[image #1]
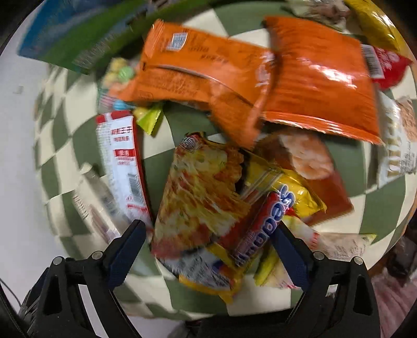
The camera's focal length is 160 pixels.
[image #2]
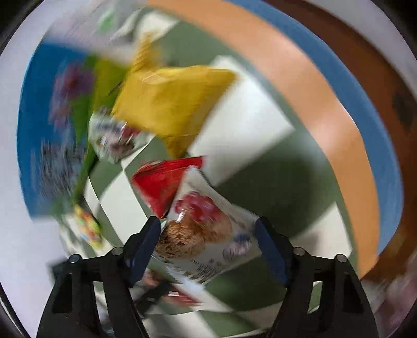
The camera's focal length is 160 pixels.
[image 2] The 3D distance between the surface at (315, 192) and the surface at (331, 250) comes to 7.0 centimetres.
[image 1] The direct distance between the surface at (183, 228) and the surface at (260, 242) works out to 4.8 centimetres.
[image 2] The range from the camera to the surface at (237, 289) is 14.0 centimetres.
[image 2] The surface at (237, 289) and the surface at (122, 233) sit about 16.1 centimetres from each other.
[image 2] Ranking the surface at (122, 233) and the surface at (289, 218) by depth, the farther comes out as the surface at (122, 233).
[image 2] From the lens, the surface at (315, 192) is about 10.3 centimetres away.
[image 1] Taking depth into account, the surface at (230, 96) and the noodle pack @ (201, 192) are 5.6 centimetres apart.
